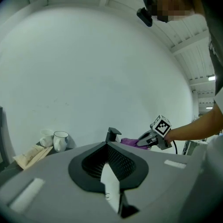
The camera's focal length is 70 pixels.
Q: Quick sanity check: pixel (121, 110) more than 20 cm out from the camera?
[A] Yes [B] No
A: A
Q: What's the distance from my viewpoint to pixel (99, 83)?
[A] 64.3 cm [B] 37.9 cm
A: B
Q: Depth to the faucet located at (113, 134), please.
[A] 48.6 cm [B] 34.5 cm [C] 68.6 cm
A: B
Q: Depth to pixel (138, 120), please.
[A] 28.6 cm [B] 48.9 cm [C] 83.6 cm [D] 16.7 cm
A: B
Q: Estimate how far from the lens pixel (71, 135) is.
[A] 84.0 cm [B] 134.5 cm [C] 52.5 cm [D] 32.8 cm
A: D
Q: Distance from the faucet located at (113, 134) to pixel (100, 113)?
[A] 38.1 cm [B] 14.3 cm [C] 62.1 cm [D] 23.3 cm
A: B
